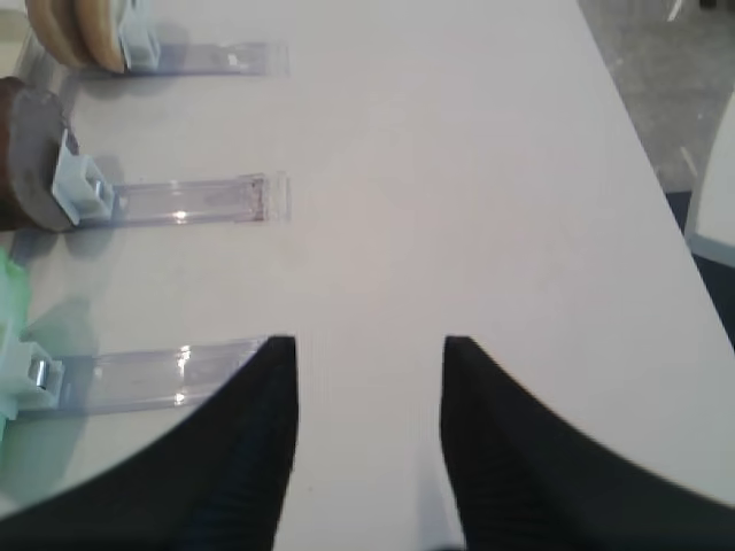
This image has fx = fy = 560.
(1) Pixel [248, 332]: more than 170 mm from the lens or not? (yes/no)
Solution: Yes.
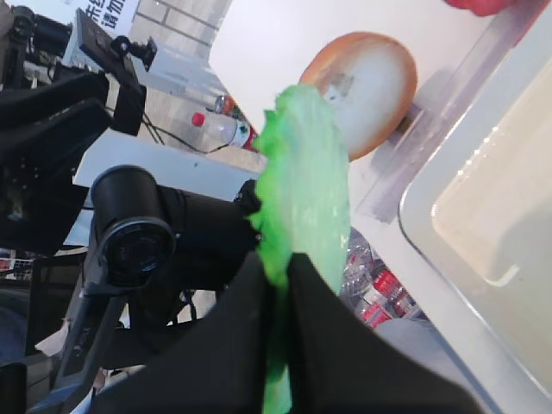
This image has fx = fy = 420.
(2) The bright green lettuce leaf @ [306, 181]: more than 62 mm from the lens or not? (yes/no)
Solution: Yes.
